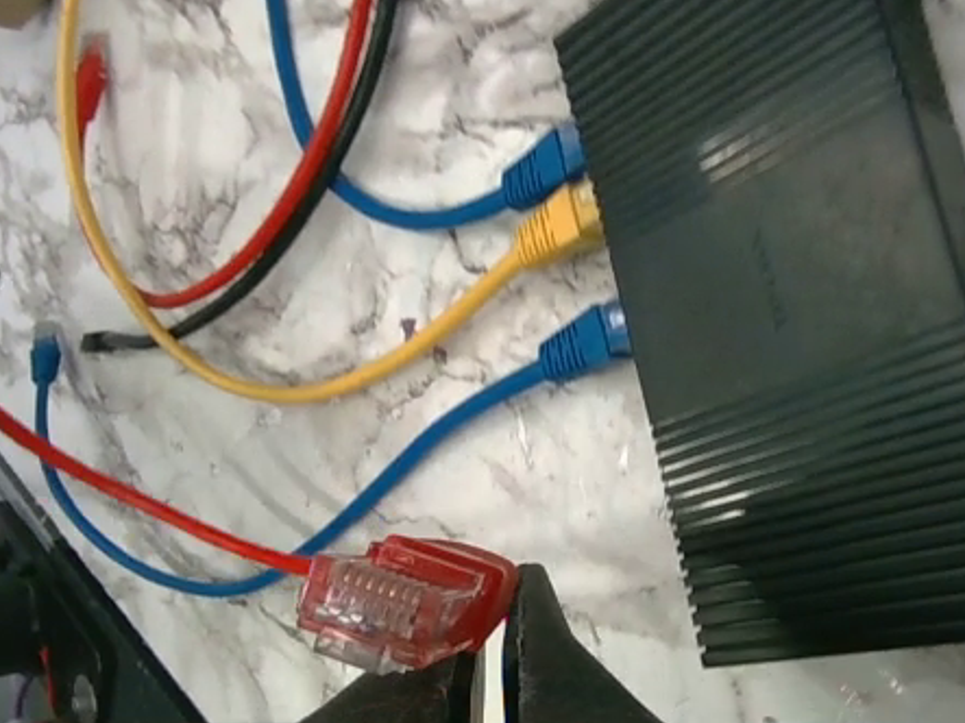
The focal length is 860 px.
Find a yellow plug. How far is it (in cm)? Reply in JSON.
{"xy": [563, 229], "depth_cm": 20.1}
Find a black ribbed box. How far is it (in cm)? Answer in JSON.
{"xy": [863, 480], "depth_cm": 14.7}
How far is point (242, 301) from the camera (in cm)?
33.8
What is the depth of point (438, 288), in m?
0.258
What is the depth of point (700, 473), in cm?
17.0
